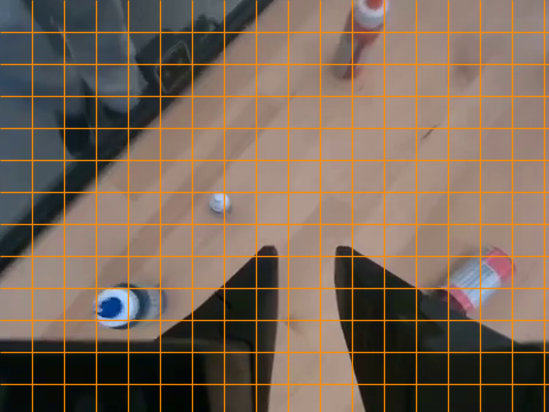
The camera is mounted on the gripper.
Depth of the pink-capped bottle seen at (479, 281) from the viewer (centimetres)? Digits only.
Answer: 34
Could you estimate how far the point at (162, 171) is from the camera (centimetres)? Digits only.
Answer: 38
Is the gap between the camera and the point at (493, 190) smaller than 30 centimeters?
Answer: no
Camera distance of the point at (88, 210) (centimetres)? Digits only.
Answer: 37
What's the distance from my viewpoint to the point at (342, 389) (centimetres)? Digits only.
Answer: 34
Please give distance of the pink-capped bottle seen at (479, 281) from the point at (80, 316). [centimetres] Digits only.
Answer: 37
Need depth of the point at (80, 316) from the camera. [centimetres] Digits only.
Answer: 34
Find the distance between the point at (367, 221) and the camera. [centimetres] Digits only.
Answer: 38
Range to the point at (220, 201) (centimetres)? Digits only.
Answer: 34
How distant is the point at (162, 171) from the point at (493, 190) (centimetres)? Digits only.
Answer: 35
